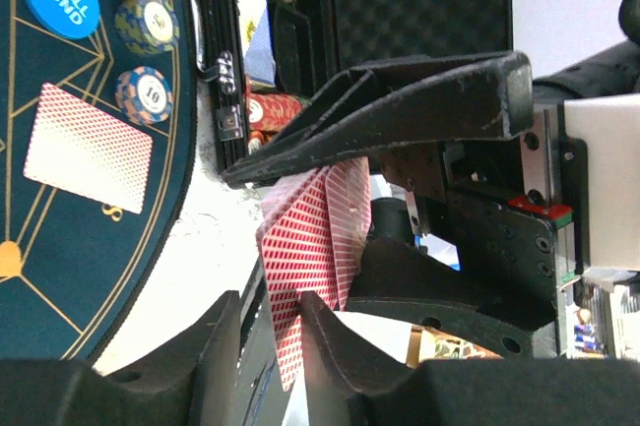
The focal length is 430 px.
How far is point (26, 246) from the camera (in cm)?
25.2
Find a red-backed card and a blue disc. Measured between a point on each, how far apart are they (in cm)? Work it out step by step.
Red-backed card: pixel (89, 154), depth ≈ 28.7 cm
Blue disc: pixel (68, 20), depth ≈ 27.1 cm
Offset across the image ≈ 8.5 cm
Depth offset = 28.7 - 27.1 = 1.6 cm
Straight-line distance = √(offset across the image² + depth offset²) = √(8.5² + 1.6²) = 8.6 cm
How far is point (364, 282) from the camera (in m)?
0.20
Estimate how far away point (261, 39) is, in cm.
42.4
